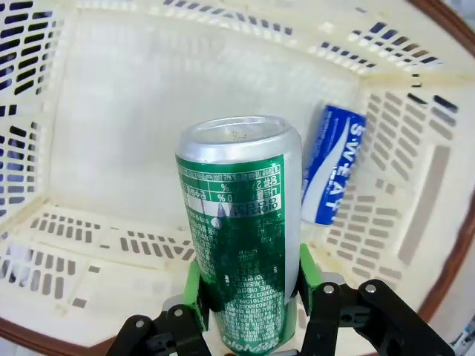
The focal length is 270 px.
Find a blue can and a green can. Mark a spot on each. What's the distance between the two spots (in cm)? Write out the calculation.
Blue can: pixel (335, 174), depth ≈ 27.4 cm
Green can: pixel (241, 244), depth ≈ 9.6 cm
Offset in the image plane ≈ 10.6 cm
Depth offset = 27.4 − 9.6 = 17.8 cm
Total distance = √(offset in the image plane² + depth offset²) = √(10.6² + 17.8²) = 20.7 cm
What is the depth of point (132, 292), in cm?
18.7
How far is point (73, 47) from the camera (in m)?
0.238
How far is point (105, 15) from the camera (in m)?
0.233
